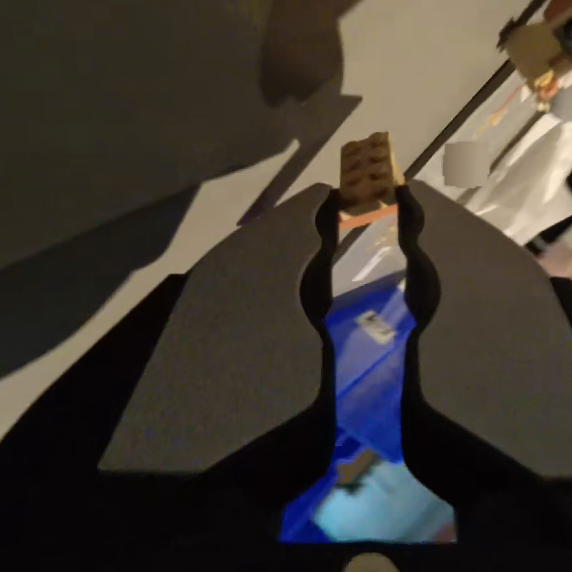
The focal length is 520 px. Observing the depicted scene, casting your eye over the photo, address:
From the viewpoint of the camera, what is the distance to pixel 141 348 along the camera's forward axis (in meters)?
0.086

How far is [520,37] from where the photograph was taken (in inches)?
7.78

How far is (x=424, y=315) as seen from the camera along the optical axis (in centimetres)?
9.5

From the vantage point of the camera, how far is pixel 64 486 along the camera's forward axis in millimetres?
70

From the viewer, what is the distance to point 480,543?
0.057 meters

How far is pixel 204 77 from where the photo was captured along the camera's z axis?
0.103 m

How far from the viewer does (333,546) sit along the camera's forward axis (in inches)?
2.20

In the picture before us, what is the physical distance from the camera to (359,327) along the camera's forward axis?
40.6 centimetres

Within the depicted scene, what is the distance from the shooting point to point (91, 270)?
132 mm
